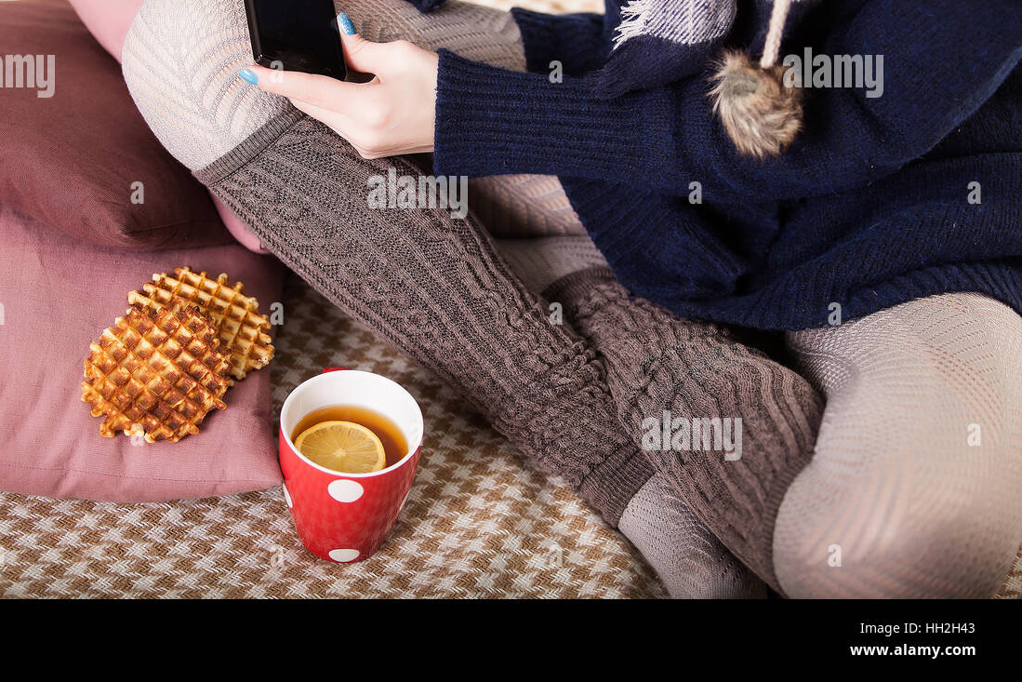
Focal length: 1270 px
1. the waffle @ (155, 372) how wide
Reply in plain English.
Just about 9.0 cm.
2. How wide is the cup of tea @ (341, 445) from the gripper's point of view? Reply in plain English.
I'd say 7.9 cm.
3. Let me know the depth of the cup of tea @ (341, 445). Reply in plain English.
Looks like 72.8 cm.
